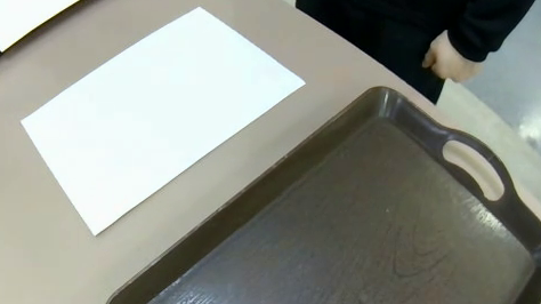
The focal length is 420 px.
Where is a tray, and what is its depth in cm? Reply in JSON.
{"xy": [362, 225], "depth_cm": 37.8}
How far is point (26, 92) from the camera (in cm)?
56.2
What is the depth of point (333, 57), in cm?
47.5
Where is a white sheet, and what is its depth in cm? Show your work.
Pixel: (146, 114)
Edge pixels: (57, 179), (250, 42)
Apparent span = √((250 - 57)² + (179 - 42)²) = 237 px
Actual span ≈ 29.8 cm
Distance from the camera = focal length · actual span / apparent span = 420 · 29.8 / 237 = 52.8 cm
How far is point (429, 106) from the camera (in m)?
0.419
